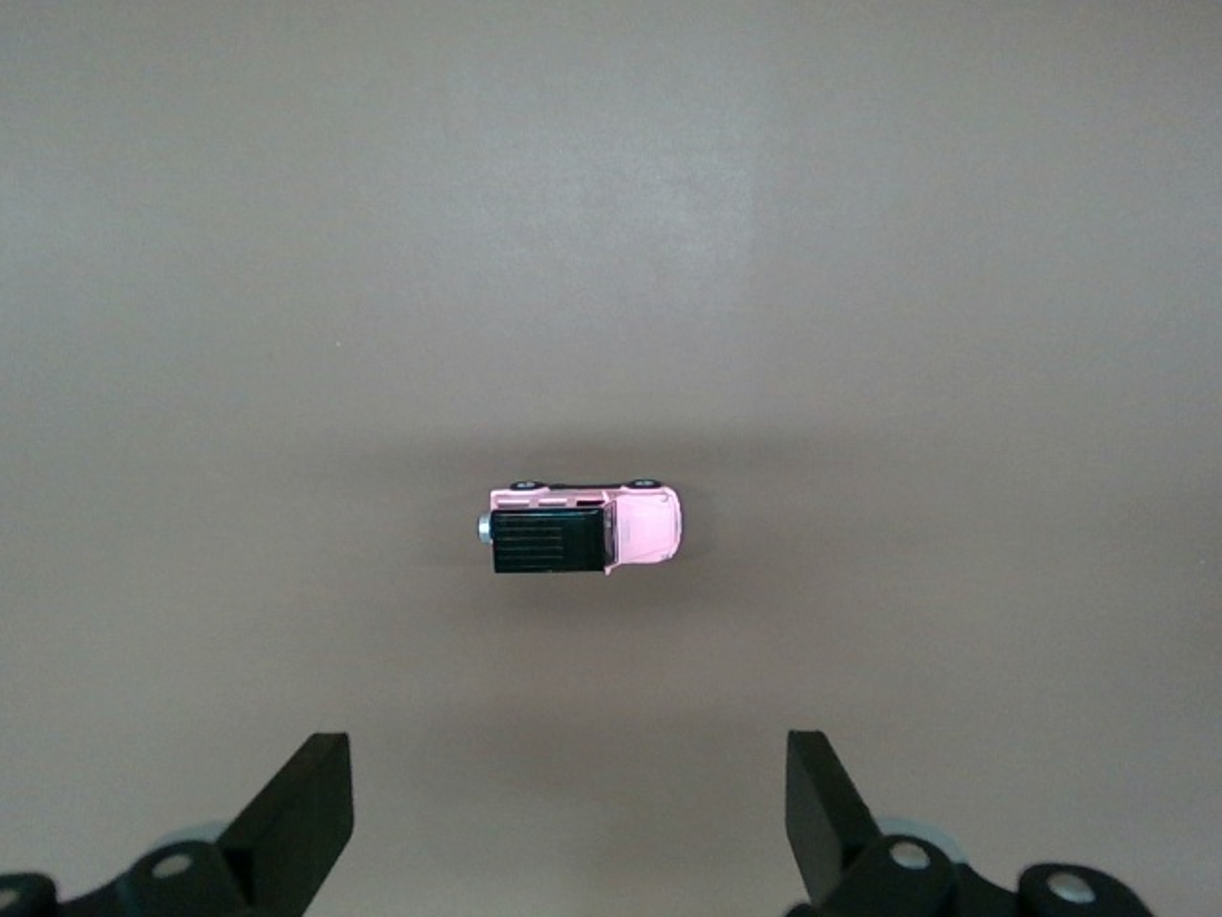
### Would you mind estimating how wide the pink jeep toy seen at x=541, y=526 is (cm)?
About 5.4 cm.

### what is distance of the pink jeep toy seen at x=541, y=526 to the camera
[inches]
About 18.1 in.

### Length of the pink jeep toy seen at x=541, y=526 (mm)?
About 131 mm.

